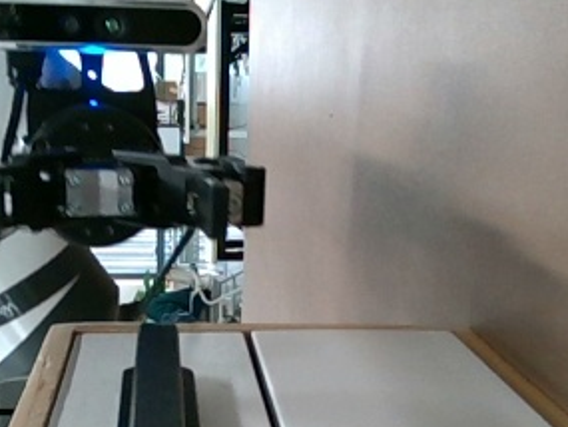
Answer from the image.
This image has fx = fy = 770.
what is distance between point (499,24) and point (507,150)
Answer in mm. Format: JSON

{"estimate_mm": 65}

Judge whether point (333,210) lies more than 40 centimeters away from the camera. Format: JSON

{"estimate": true}

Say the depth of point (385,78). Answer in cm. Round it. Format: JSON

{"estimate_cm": 60}

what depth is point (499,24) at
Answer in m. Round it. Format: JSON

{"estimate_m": 0.41}

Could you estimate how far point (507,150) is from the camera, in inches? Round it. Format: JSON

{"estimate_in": 16}

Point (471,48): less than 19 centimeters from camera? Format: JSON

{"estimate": false}

